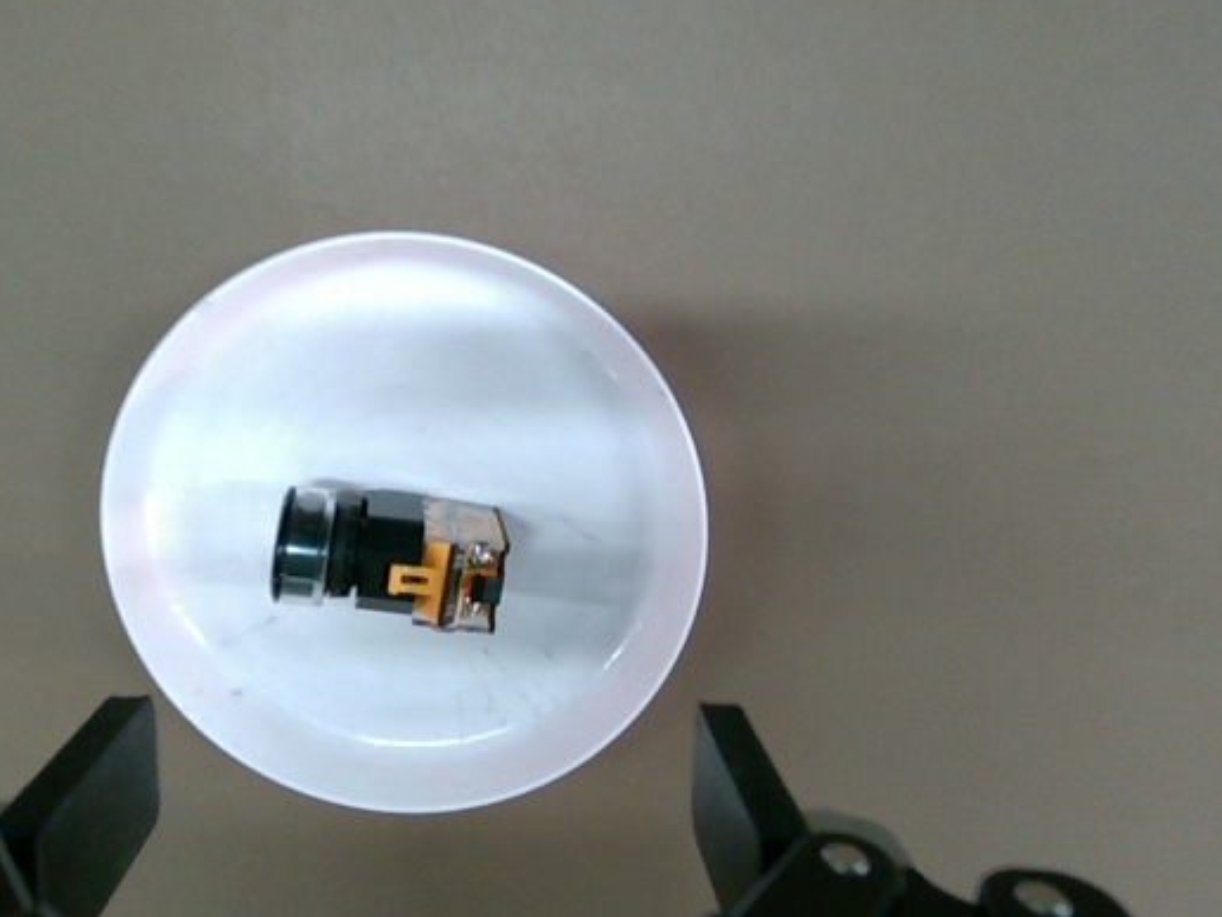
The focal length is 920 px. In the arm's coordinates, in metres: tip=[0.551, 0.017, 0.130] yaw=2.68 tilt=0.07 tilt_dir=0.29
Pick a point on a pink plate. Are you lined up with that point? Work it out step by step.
Pink plate: at (204, 460)
Where the gripper would land: (469, 545)
Error right in the image ≈ -0.086 m
Error up in the image ≈ 0.018 m
Image right, in the arm's axes = (cos(yaw), sin(yaw)) = (cos(2.68), sin(2.68)) = (-0.895, 0.445)
Image up, in the arm's axes = (-sin(yaw), cos(yaw)) = (-0.445, -0.895)
Move = error right · image right + error up · image up = -0.086 · (-0.895, 0.445) + 0.018 · (-0.445, -0.895) = (0.069, -0.054) m
New position = tip + move = (0.551, 0.017) + (0.069, -0.054) = (0.620, -0.037) m
Distance to move = √(0.069² + (-0.054)²) = 0.088 m
Lined up (within 0.02 m)? 0.088 ≥ 0.02, so no
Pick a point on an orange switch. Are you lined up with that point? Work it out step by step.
Orange switch: at (394, 555)
Where the gripper would land: (469, 545)
Error right in the image ≈ -0.021 m
Error up in the image ≈ -0.003 m
Image right, in the arm's axes = (cos(yaw), sin(yaw)) = (cos(2.68), sin(2.68)) = (-0.895, 0.445)
Image up, in the arm's axes = (-sin(yaw), cos(yaw)) = (-0.445, -0.895)
Move = error right · image right + error up · image up = -0.021 · (-0.895, 0.445) + (-0.003) · (-0.445, -0.895) = (0.020, -0.007) m
New position = tip + move = (0.551, 0.017) + (0.020, -0.007) = (0.571, 0.010) m
Distance to move = √(0.020² + (-0.007)²) = 0.021 m
Lined up (within 0.02 m)? 0.021 ≥ 0.02, so no
